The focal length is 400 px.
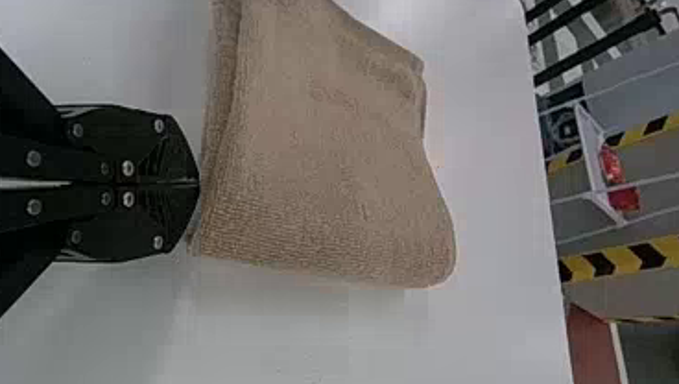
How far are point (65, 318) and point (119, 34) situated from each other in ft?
0.508

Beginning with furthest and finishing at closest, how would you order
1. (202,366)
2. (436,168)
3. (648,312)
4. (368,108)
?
(648,312) → (436,168) → (368,108) → (202,366)

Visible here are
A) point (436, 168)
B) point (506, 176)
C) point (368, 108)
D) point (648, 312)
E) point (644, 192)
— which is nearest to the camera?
point (368, 108)

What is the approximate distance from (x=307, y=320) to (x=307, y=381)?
33 mm

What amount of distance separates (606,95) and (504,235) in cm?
225.5

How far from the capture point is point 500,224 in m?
0.421

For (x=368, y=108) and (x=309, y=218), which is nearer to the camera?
(x=309, y=218)

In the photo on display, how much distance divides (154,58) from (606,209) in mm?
1985

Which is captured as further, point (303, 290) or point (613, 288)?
point (613, 288)

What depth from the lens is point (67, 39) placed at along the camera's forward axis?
0.205 metres

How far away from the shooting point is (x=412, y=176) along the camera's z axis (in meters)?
0.311

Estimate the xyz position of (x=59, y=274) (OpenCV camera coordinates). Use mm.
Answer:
(-122, 36, 172)

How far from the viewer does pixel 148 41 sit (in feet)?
0.767

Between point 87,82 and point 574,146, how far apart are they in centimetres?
252.3

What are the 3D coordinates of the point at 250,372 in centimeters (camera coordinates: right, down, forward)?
(-4.7, 9.4, 21.1)

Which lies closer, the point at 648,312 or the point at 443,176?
the point at 443,176

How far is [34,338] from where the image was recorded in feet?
0.526

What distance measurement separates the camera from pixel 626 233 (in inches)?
72.21

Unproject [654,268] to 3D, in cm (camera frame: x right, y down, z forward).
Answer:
(138.2, 33.6, 177.7)

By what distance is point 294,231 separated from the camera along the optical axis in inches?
8.62

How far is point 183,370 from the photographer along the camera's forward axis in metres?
0.191

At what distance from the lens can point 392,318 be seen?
0.285 meters

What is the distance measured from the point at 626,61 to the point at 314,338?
8.960ft
